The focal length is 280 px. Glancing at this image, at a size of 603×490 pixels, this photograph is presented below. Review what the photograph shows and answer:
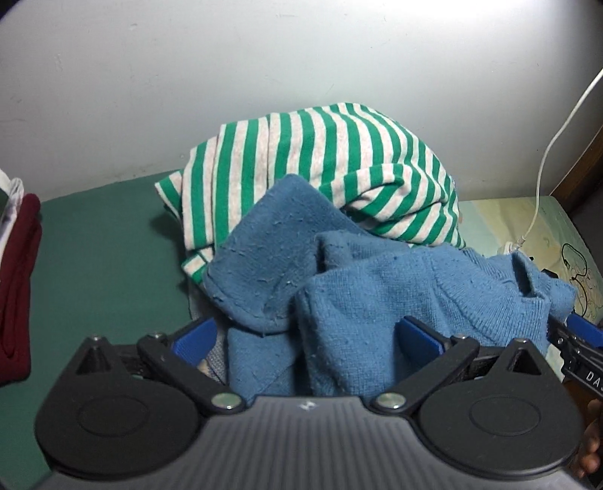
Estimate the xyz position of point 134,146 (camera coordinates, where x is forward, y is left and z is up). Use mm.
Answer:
(255, 195, 120)

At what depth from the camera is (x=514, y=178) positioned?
0.587 m

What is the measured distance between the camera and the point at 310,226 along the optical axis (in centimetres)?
18.8

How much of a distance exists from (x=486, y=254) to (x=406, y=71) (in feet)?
1.284

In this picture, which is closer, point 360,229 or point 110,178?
point 360,229

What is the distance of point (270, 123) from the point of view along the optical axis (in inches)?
9.11

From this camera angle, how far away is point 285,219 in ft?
0.590

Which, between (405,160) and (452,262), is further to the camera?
(405,160)

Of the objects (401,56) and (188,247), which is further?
(401,56)

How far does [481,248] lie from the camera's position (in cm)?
49.2

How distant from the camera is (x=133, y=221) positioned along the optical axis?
0.825ft

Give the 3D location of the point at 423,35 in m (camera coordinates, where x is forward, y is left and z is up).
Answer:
(0.233, -0.136, 0.255)

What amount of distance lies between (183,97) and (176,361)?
0.858 ft

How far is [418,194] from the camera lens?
21.1cm

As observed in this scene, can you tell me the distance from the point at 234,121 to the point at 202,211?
14.2cm

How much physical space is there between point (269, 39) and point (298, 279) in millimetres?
226

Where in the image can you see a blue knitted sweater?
(377,302)

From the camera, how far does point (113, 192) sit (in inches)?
10.54
